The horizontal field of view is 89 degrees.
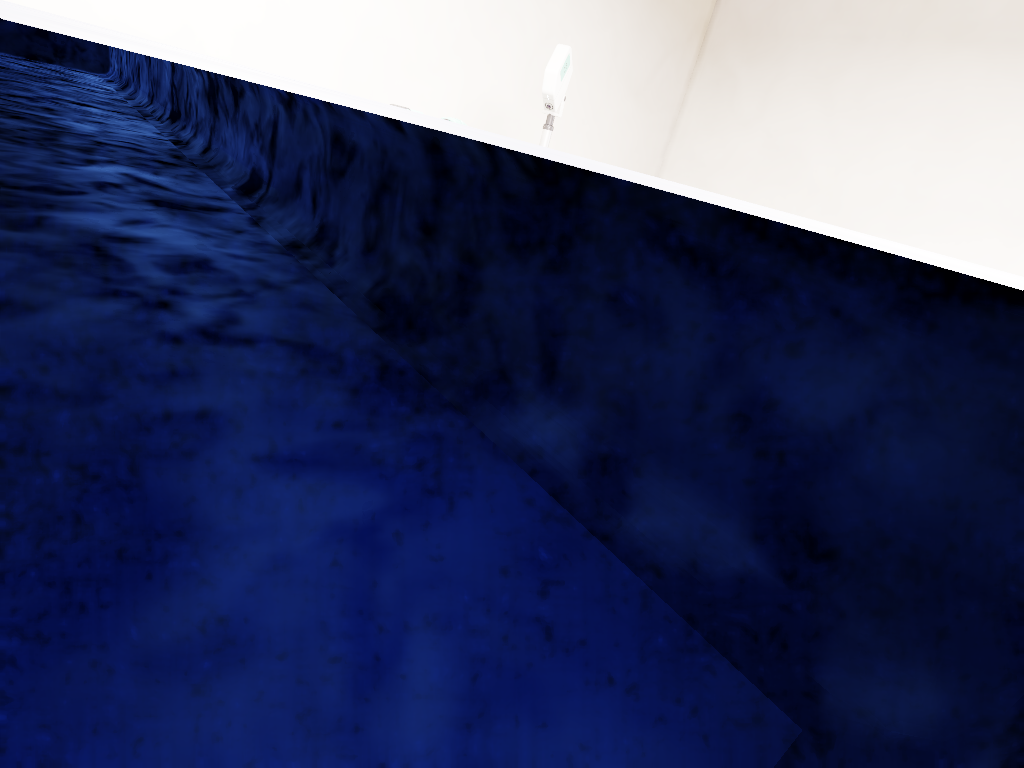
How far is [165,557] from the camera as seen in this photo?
93 millimetres

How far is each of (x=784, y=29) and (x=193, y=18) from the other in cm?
363.8

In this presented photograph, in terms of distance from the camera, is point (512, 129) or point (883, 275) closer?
point (883, 275)

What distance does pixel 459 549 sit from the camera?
0.368ft

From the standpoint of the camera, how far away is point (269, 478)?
118mm

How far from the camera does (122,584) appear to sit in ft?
0.284

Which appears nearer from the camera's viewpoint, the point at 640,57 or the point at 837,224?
the point at 837,224

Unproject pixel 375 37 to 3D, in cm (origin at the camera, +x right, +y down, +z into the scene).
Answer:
(-69.8, -177.3, 267.7)

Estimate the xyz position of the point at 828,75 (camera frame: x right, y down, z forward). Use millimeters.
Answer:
(2084, -2031, 3445)

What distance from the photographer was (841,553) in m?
0.103

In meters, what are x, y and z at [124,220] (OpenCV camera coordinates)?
(-0.189, -0.080, 0.255)

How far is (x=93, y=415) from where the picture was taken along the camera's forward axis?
0.122 meters

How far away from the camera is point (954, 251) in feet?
10.004

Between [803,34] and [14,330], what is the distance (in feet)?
15.179

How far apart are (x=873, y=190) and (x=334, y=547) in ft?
13.665

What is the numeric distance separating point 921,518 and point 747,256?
0.058 metres

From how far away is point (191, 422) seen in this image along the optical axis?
12.9 centimetres

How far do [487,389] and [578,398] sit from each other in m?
0.035

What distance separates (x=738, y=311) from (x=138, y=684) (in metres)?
0.125

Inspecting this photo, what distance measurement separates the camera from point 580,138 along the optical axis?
3787 millimetres

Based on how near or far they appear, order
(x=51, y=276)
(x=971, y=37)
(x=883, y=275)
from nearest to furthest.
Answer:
(x=883, y=275)
(x=51, y=276)
(x=971, y=37)

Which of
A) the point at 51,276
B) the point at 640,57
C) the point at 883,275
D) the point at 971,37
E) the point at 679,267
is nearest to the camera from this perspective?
the point at 883,275

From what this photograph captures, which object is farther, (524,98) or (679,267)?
(524,98)
